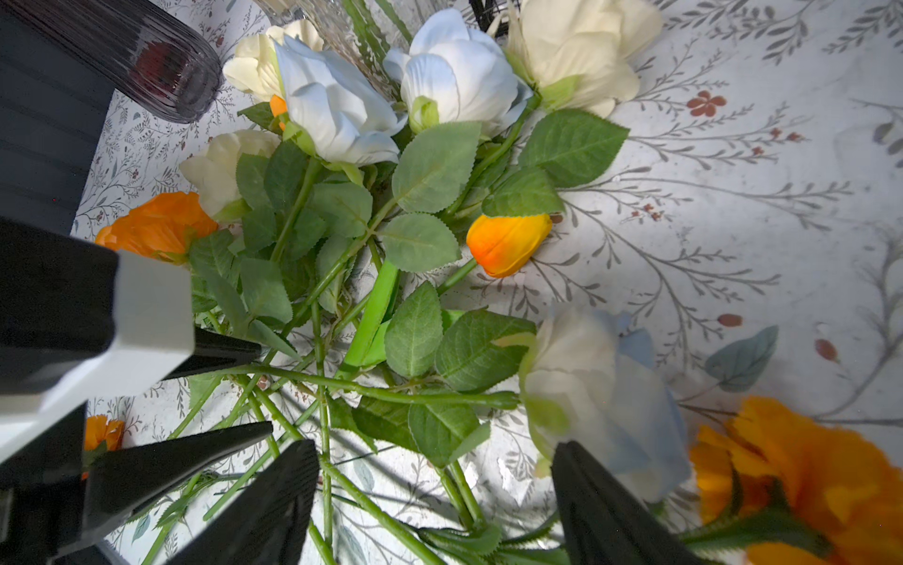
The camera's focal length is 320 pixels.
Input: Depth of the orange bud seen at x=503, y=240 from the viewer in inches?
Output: 6.4 inches.
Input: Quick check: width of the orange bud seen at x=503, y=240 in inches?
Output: 1.4 inches.
